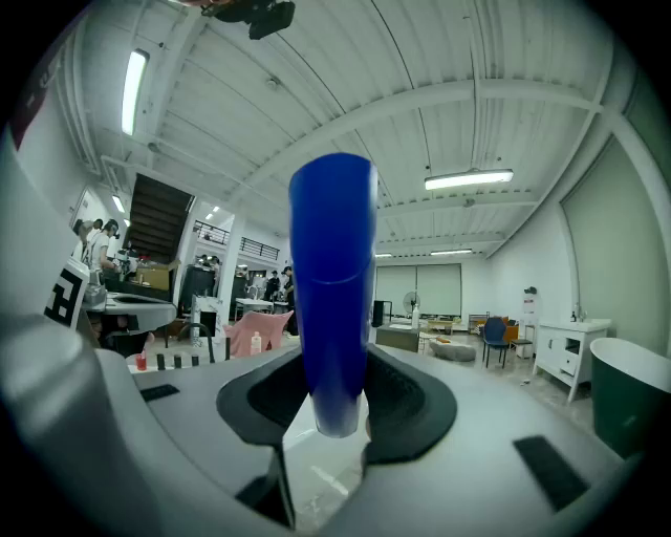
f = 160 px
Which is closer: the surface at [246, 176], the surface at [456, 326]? The surface at [246, 176].
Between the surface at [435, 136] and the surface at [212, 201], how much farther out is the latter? 1.3 m.
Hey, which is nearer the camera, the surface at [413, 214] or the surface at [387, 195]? The surface at [387, 195].
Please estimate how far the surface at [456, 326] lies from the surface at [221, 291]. 6.9 m.
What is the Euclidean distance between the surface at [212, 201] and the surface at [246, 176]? 1.1 m.
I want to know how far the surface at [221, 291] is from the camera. 2.7 m.
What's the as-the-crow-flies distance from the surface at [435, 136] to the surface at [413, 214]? 1.9 m.
